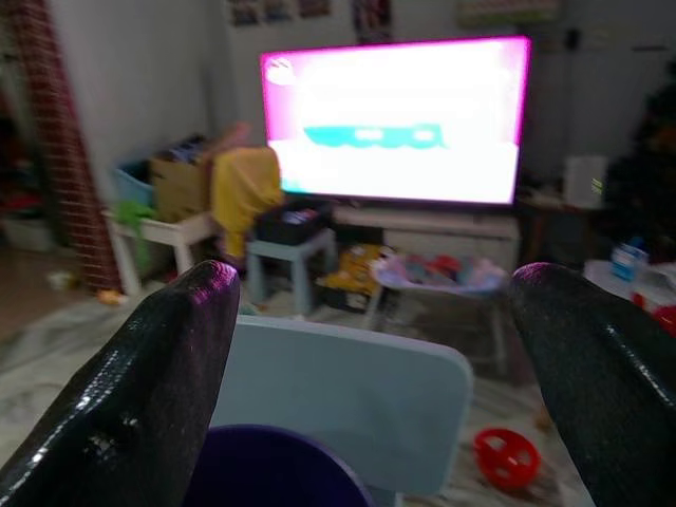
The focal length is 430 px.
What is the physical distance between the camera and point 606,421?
6.9cm

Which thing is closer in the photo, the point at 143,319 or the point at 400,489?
the point at 143,319

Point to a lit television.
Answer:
[396,121]

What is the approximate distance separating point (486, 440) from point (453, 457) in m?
0.64

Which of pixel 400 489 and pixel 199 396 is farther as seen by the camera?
pixel 400 489

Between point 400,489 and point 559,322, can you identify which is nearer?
point 559,322

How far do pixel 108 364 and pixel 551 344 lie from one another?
0.255 feet

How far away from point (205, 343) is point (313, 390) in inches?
18.62

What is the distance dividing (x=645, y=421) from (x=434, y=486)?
1.666 ft

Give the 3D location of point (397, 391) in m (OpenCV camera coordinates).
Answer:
(0.070, 0.167, 0.492)

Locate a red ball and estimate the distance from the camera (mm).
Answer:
(508,455), 1010 mm

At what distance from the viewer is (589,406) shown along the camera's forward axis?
0.240 feet

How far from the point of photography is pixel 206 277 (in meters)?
0.09

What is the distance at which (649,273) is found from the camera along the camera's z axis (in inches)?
36.14

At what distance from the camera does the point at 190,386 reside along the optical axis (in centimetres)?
7.1

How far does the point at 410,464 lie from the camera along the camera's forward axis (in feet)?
1.65

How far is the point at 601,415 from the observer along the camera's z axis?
2.77 inches

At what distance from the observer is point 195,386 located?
0.244 feet

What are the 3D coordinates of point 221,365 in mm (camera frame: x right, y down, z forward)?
(-25, 26, 92)
